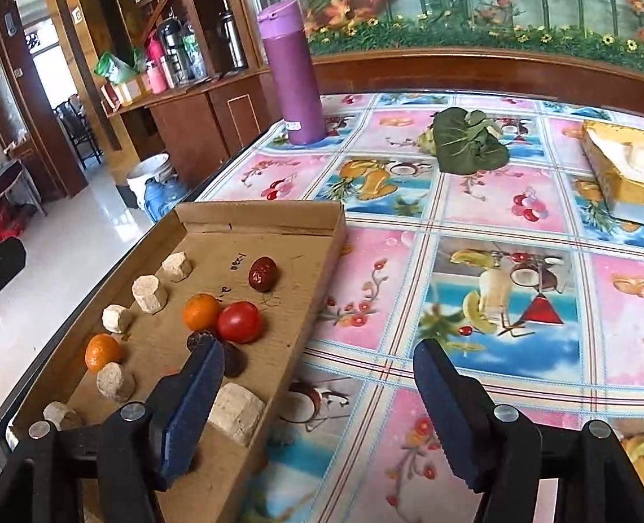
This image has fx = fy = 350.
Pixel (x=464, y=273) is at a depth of 262 mm.
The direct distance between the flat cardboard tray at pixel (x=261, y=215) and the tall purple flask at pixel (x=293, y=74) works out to 244 mm.
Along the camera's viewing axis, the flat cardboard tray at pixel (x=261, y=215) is 338 mm out.
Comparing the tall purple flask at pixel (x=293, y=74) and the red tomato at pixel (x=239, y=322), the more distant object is the tall purple flask.
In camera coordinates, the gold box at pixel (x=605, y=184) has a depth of 274 mm.
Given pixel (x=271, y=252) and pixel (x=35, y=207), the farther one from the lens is pixel (x=35, y=207).
